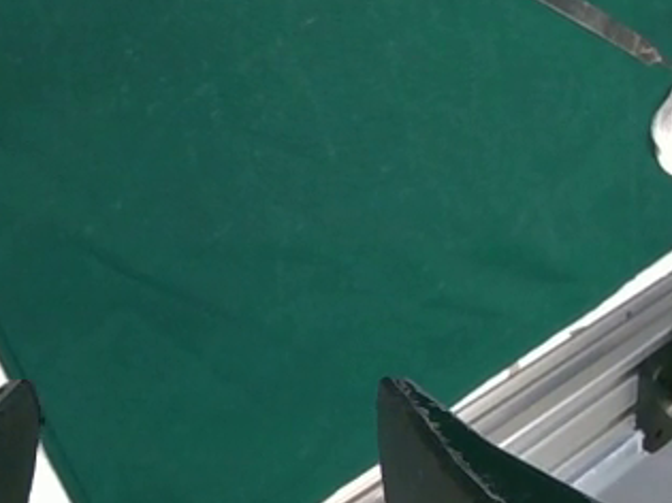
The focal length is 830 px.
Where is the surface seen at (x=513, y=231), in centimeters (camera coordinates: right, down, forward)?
(7.9, -0.9, 38.5)

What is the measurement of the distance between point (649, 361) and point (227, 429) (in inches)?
11.59

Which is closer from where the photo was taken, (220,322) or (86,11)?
(86,11)

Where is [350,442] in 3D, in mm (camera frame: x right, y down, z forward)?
(6, 84, 367)

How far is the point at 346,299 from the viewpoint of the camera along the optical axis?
33.5cm

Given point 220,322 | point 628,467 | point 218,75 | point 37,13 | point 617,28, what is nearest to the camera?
point 37,13

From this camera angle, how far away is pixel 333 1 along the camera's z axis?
0.283 meters

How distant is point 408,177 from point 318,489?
14.1 centimetres

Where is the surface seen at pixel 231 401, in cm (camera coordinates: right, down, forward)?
(-4.0, 5.7, 31.6)

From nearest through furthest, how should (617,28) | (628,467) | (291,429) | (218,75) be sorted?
(218,75) < (291,429) < (617,28) < (628,467)

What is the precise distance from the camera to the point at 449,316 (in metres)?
0.379

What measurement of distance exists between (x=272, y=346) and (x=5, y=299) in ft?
0.354

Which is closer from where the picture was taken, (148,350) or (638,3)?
(148,350)

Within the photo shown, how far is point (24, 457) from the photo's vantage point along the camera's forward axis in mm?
133

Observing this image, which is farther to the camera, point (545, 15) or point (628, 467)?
point (628, 467)

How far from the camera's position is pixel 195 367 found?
11.79 inches

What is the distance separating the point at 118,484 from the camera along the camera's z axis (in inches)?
11.64

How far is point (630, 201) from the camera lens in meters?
0.437

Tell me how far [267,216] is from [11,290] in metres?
0.093

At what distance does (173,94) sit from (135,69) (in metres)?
0.016

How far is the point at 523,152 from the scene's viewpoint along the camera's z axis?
1.220 feet

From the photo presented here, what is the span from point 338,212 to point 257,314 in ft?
0.162

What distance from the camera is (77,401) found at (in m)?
0.273
